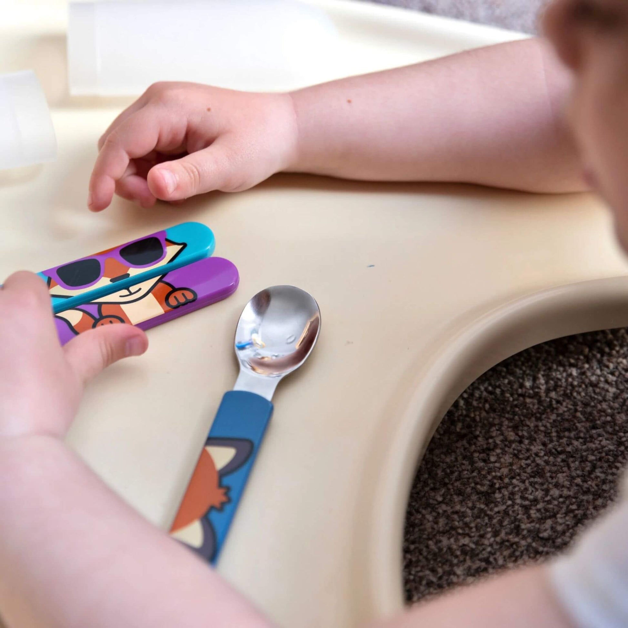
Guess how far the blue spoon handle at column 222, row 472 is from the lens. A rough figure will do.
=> 38 cm
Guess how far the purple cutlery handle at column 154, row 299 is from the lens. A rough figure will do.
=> 44 cm
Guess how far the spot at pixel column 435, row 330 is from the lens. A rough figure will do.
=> 43 cm
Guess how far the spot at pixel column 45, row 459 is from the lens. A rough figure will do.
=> 37 cm
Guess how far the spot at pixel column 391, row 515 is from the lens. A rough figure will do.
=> 37 cm
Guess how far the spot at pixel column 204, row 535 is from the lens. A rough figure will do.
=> 36 cm
